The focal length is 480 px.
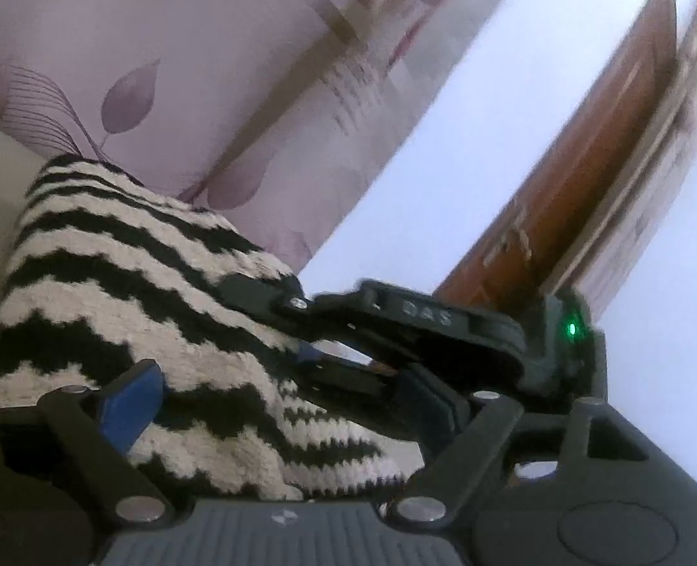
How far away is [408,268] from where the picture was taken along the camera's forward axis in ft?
3.193

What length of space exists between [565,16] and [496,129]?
0.295m

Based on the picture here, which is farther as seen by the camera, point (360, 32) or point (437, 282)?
point (437, 282)

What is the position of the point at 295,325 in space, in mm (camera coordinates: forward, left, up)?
(210, 23, -19)

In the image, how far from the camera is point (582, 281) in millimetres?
1419

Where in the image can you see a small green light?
(572, 329)

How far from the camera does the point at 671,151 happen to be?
132.7 cm

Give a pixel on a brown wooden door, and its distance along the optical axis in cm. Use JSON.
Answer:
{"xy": [603, 136], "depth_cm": 120.3}

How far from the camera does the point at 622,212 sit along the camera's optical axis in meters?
1.366

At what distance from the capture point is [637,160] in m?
1.325

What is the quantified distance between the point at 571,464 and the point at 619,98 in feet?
4.669

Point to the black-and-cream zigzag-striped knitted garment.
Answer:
(135, 291)

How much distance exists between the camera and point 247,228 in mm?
598

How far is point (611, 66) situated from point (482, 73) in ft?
1.845

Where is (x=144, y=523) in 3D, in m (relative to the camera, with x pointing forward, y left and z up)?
(0.056, 0.027, -0.034)

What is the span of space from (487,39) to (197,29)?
507mm

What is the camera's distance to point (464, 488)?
6.8cm

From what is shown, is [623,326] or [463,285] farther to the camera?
[623,326]

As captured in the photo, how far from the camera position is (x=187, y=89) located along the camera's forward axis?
18.25 inches

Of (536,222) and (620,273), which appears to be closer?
(536,222)
